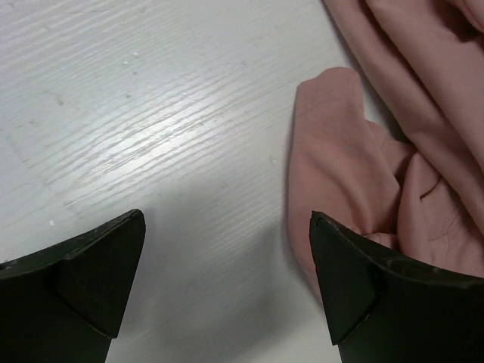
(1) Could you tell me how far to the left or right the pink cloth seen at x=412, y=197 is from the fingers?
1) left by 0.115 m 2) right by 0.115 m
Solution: 2)
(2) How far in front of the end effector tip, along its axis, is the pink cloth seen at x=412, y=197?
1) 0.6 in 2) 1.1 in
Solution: 2)
